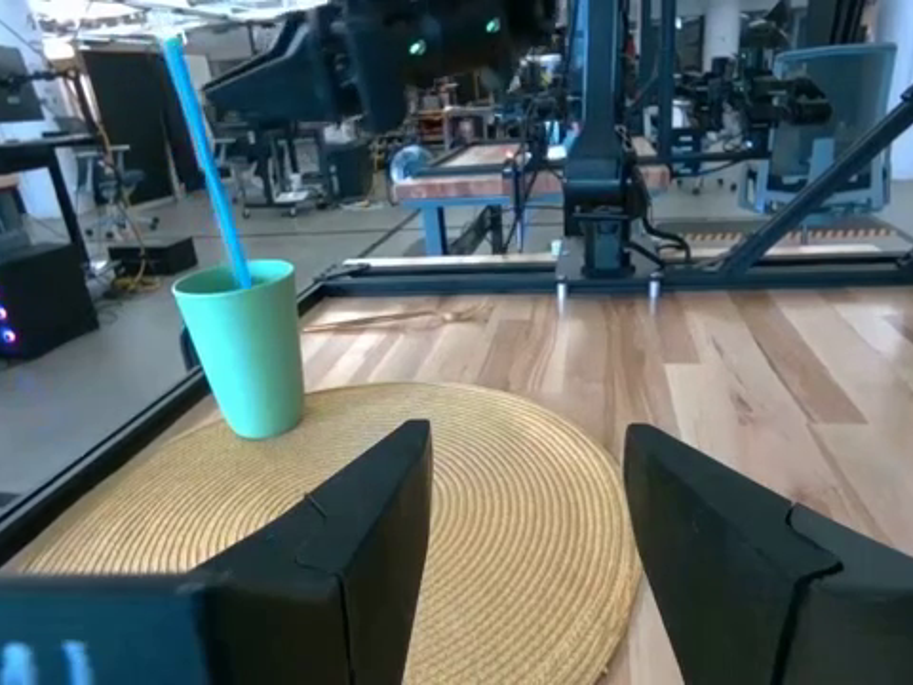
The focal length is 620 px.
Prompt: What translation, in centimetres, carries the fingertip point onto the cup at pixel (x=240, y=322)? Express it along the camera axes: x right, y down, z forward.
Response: [-17.7, -3.7, 31.4]

